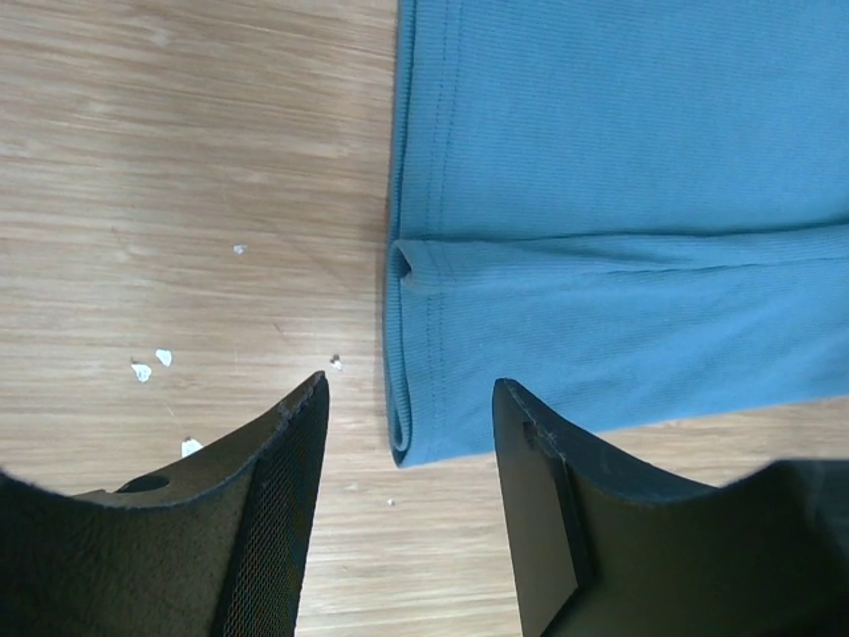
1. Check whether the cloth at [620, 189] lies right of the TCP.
yes
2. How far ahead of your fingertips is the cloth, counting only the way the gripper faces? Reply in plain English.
100 mm in the pointing direction.
